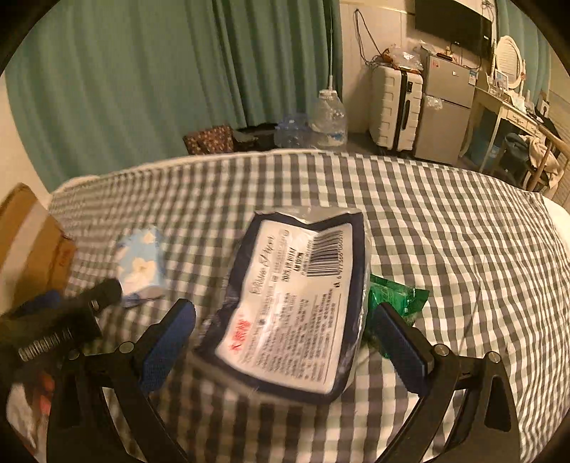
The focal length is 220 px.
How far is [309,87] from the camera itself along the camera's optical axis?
1389mm

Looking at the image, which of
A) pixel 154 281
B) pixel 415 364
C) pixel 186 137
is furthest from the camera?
pixel 186 137

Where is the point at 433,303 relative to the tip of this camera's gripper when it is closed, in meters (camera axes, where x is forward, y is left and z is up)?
(0.012, -0.117, -0.015)

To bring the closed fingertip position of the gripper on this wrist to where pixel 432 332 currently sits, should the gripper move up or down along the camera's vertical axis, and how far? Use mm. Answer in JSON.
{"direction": "down", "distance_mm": 34}

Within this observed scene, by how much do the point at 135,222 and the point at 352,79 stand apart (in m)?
1.662

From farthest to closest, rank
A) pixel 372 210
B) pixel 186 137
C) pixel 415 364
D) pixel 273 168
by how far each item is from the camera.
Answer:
1. pixel 186 137
2. pixel 273 168
3. pixel 372 210
4. pixel 415 364

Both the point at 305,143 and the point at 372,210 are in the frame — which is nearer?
the point at 372,210

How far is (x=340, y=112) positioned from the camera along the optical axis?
1077 mm

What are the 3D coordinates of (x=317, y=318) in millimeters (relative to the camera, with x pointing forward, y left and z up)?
(106, -17, -41)

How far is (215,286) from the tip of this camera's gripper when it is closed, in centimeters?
7.2

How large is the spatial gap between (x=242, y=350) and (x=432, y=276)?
159 mm

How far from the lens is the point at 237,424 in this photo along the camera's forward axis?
0.345 ft

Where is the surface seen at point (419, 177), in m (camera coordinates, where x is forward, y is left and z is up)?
(0.220, -0.161, 0.073)

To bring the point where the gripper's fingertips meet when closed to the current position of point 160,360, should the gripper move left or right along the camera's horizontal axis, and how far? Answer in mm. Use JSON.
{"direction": "left", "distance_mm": 48}

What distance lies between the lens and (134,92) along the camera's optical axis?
24.37 inches

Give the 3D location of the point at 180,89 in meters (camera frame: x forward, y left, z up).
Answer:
(0.950, 0.604, 0.867)

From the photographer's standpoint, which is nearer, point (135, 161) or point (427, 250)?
point (427, 250)

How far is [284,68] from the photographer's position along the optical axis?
1.302 meters

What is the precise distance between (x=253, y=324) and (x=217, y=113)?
1.702 metres

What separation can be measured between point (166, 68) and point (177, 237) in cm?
118.9

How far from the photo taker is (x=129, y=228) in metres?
0.225

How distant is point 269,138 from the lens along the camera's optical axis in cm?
148.2

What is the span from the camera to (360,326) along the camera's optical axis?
0.098m

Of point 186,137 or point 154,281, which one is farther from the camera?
point 186,137

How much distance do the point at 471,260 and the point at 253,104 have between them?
72.55 inches

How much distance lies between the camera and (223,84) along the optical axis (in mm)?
1341

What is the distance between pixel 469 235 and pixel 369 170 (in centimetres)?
13.7
